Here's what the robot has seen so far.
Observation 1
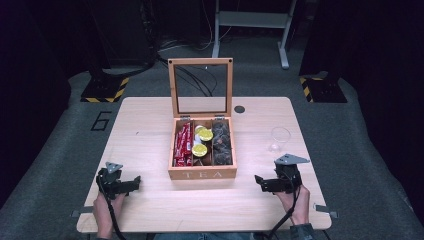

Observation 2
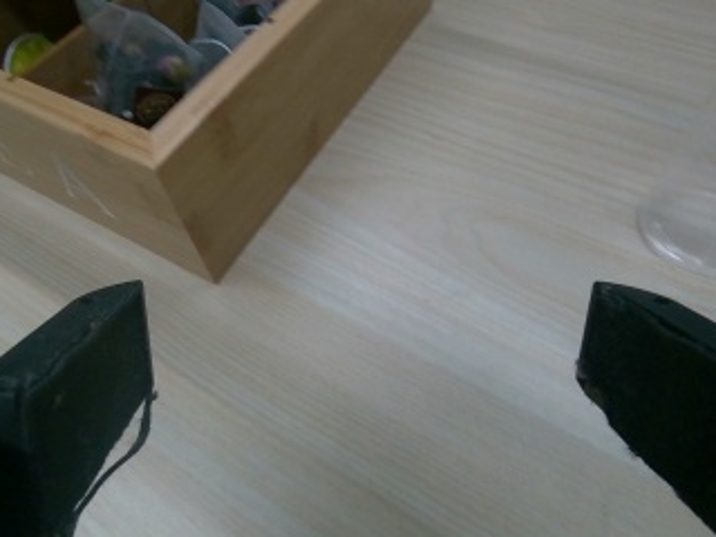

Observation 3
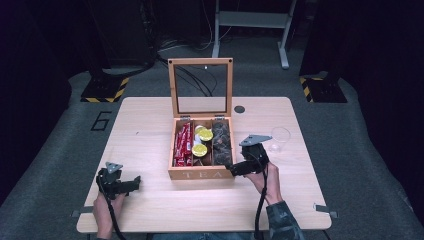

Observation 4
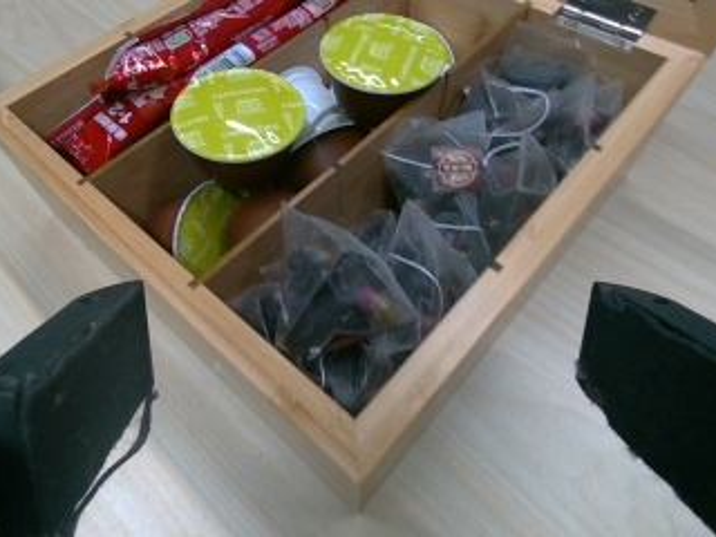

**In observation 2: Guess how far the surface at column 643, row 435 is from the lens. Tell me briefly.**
The depth is 8.1 centimetres.

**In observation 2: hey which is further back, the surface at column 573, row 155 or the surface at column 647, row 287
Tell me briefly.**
The farther one is the surface at column 573, row 155.

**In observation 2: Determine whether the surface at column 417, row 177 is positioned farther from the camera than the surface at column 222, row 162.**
Yes

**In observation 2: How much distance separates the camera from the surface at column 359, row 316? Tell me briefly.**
Looks like 20.1 centimetres.

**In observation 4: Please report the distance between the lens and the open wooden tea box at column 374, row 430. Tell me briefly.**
That's 13.3 centimetres.

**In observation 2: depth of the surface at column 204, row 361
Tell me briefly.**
About 19.1 centimetres.

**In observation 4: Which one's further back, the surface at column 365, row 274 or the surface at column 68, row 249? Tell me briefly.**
The surface at column 68, row 249.

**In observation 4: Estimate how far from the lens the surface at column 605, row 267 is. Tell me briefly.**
Estimated at 25.0 centimetres.

